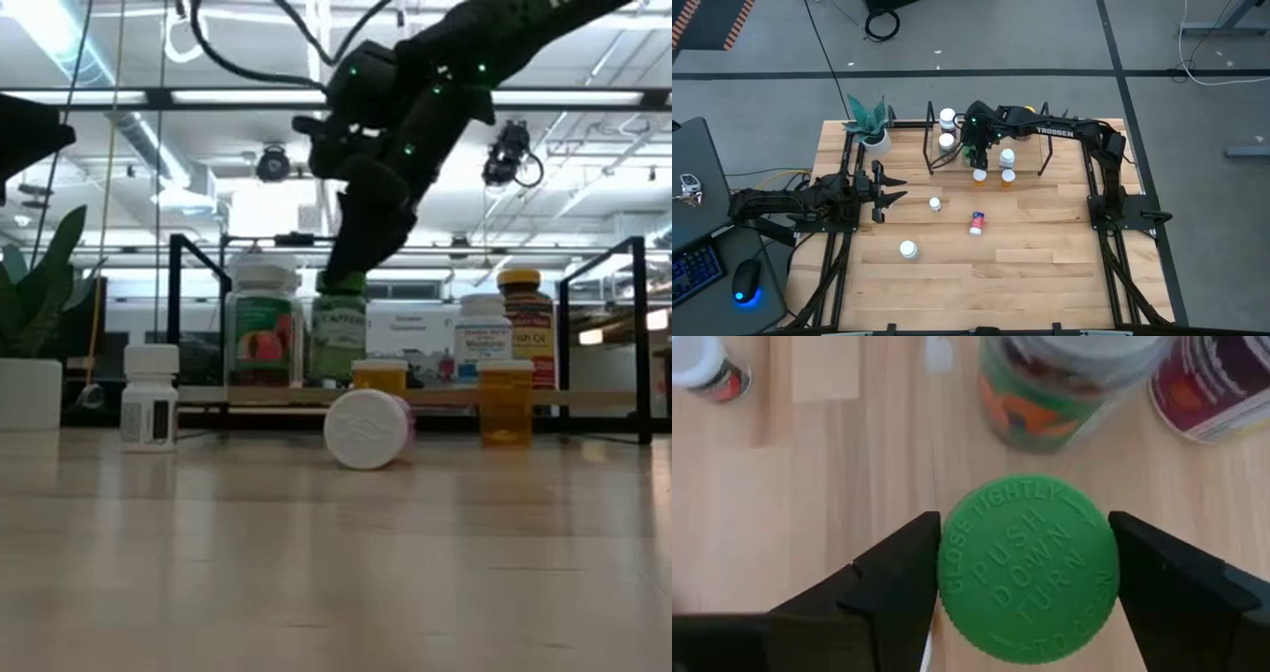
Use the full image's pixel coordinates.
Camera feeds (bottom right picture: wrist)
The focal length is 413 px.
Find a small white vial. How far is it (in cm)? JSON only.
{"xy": [677, 345], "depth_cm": 19.2}
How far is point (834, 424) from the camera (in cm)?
25.0
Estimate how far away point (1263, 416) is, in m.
0.163
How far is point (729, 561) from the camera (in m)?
0.230
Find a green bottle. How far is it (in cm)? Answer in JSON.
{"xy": [1028, 570], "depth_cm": 9.3}
